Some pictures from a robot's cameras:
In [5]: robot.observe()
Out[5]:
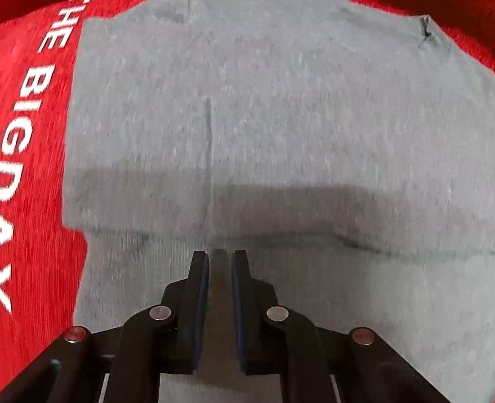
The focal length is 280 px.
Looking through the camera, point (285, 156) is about 5.8 in away.
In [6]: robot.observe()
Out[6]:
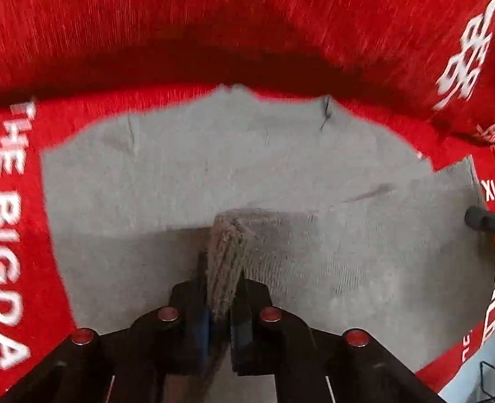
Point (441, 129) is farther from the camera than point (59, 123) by 8.9 in.
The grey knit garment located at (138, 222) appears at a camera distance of 7.5 in.
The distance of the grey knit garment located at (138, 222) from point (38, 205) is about 3.6 in.
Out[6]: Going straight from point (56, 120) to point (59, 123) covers 0.2 in.
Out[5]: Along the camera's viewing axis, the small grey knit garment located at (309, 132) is 6.0 in out.
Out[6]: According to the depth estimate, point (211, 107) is 9.9 in from the camera.
